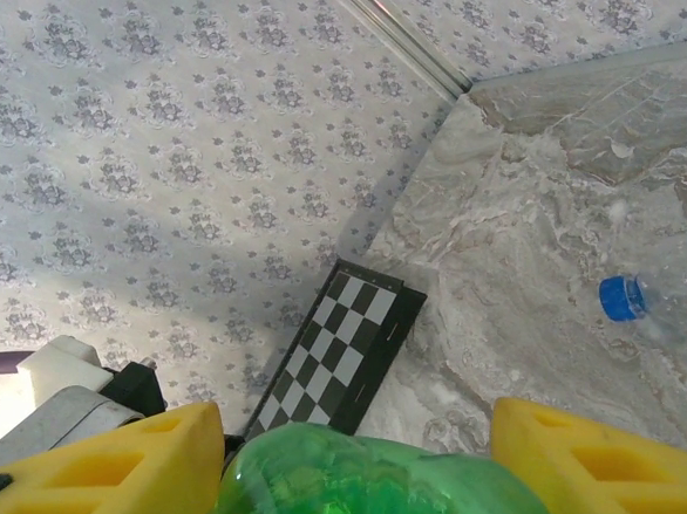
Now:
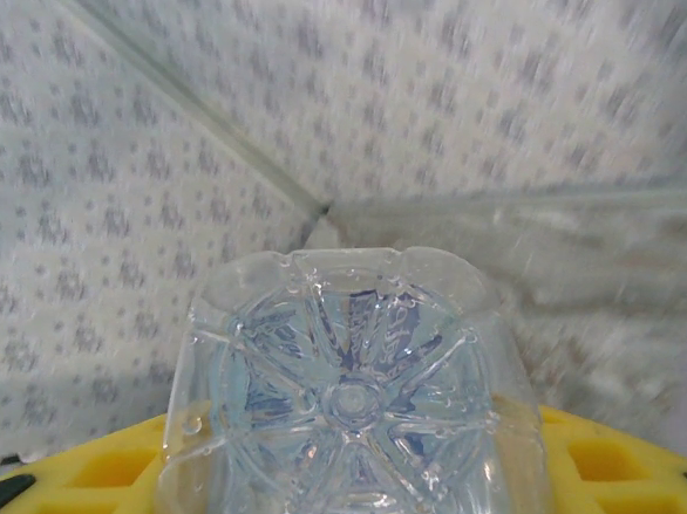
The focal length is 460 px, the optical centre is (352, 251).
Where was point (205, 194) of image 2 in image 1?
[324, 67]
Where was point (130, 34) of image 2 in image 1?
out of view
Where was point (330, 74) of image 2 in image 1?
out of view
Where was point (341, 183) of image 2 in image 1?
[491, 45]
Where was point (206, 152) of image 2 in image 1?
[327, 14]
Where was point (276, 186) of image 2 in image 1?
[407, 58]
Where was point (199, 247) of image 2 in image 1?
[318, 130]
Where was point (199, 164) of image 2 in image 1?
[319, 25]
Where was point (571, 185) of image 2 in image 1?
out of view
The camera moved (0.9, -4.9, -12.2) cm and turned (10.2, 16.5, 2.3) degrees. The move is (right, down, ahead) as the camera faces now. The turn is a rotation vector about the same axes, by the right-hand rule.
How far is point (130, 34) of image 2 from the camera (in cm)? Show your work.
In image 1: out of view, so can't triangulate
Estimated depth ≈ 69.8 cm
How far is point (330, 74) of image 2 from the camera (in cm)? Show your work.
In image 1: out of view, so can't triangulate
Estimated depth ≈ 58.4 cm
